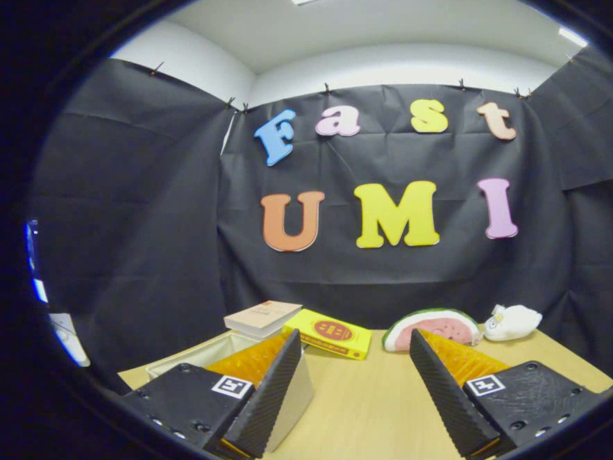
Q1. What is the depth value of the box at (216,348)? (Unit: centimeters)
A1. 41.1

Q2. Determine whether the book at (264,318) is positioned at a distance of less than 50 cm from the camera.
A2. nope

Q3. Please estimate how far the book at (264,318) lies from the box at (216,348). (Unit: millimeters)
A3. 282

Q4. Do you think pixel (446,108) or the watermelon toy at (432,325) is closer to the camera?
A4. watermelon toy at (432,325)

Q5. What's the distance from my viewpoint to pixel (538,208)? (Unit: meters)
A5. 0.575

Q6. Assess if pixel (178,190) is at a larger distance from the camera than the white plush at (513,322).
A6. yep

